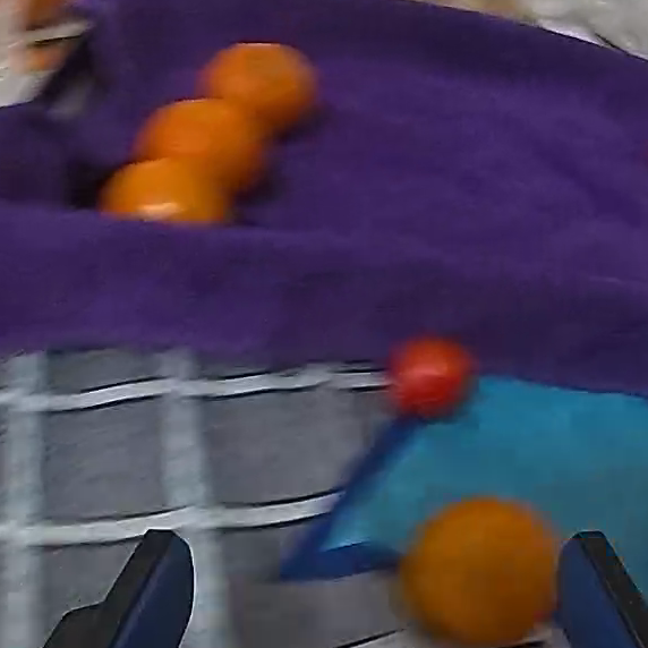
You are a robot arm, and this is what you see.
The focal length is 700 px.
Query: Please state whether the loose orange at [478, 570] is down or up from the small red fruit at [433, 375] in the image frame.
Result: down
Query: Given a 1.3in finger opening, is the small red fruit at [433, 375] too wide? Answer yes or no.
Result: No.
